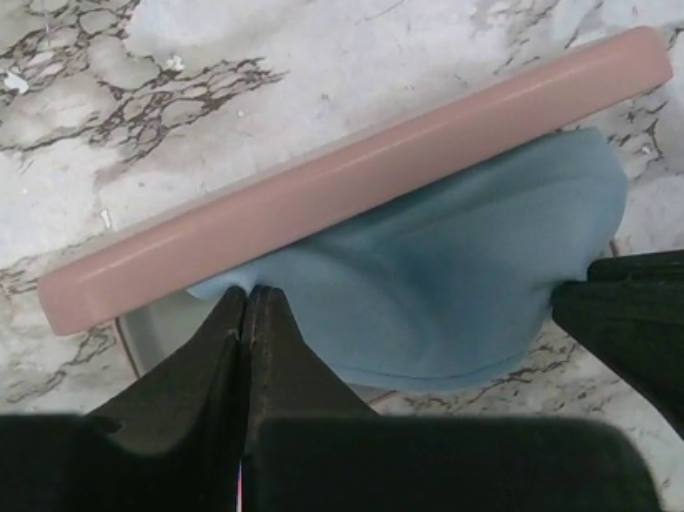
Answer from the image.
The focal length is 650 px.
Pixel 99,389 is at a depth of 21.6cm.
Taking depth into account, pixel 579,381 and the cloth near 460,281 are 10.4cm apart.
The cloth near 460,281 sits 16.0cm from the camera.
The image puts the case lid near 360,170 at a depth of 14.4cm.
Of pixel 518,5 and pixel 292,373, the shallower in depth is pixel 292,373.
